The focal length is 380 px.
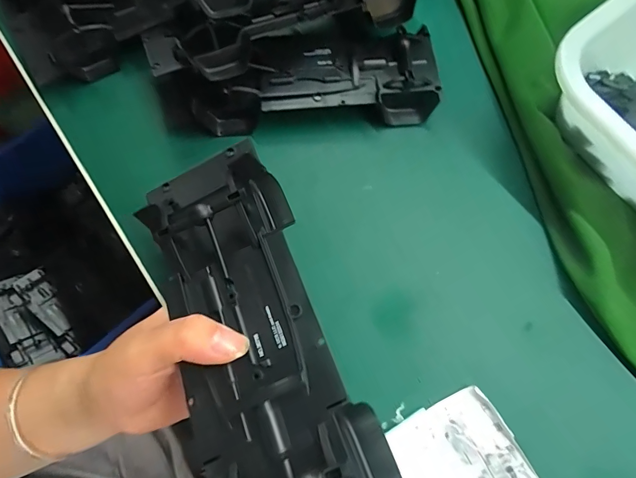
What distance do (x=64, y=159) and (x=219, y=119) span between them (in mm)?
693

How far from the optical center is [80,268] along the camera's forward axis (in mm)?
735

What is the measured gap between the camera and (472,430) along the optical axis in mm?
217

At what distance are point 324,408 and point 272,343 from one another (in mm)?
35

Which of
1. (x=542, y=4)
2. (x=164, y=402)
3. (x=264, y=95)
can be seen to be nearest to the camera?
(x=164, y=402)

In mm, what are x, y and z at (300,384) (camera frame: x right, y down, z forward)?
(-7, 60, 156)

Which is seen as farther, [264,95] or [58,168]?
[58,168]

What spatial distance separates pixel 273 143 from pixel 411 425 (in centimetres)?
20.4

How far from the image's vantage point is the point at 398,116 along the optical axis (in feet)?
0.898

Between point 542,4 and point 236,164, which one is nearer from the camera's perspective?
point 236,164

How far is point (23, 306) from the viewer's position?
0.698 m

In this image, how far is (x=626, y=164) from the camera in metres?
0.236

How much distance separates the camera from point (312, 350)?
0.527 ft

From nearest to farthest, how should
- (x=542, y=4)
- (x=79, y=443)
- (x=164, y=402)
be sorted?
(x=164, y=402)
(x=79, y=443)
(x=542, y=4)

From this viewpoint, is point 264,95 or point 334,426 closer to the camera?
point 334,426

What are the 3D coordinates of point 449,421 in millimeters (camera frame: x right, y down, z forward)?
(76, 105, 218)

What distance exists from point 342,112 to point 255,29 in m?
0.078

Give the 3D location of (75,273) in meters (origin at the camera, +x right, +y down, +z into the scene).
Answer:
(-0.467, 0.067, 0.728)

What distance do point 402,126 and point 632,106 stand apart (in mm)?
151

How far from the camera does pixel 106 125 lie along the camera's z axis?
1.045 feet

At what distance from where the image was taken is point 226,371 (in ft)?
0.541

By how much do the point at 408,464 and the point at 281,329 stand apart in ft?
0.368

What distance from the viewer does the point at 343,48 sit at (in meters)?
0.275
